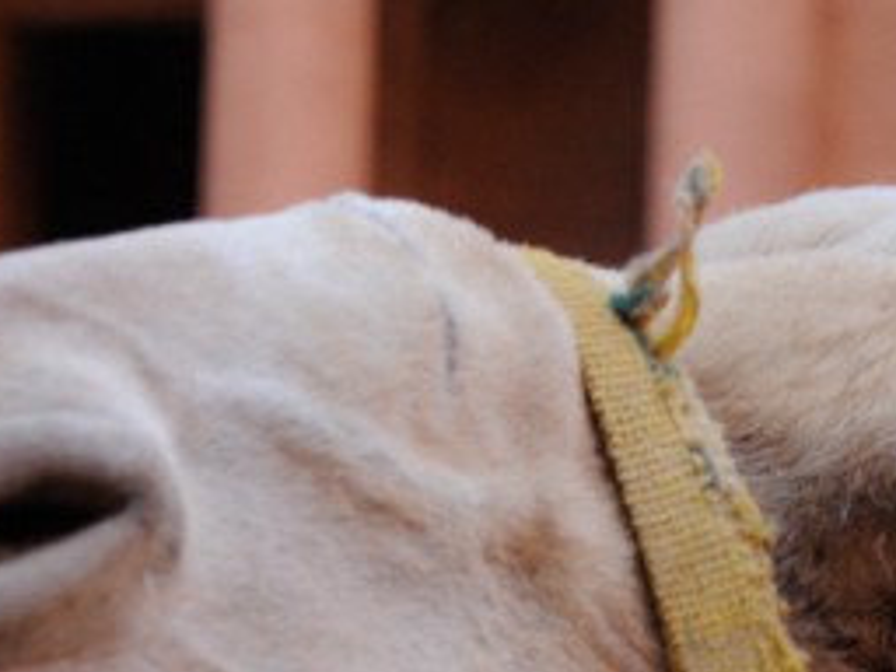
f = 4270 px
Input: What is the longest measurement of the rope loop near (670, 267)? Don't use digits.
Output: six centimetres
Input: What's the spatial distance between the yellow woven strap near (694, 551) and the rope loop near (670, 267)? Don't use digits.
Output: nine centimetres
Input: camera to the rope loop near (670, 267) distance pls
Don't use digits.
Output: one hundred twenty-three centimetres
